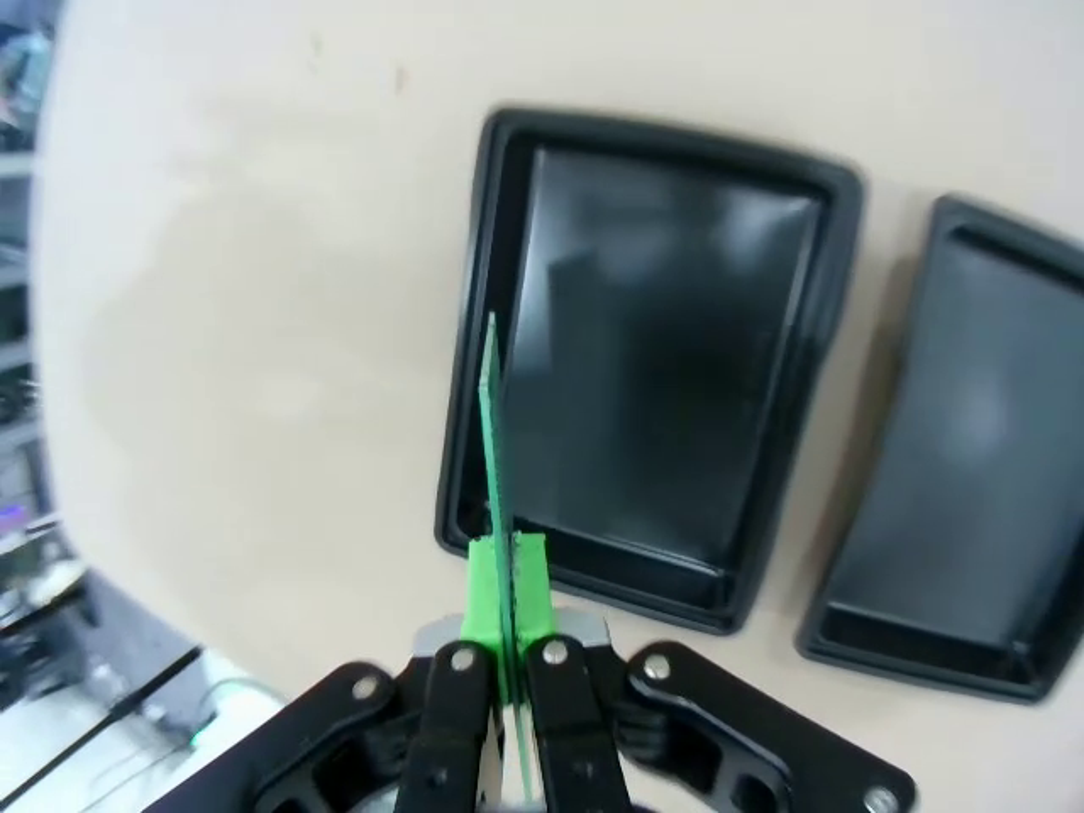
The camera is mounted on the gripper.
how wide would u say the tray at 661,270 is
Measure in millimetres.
132mm

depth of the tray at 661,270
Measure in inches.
9.2in

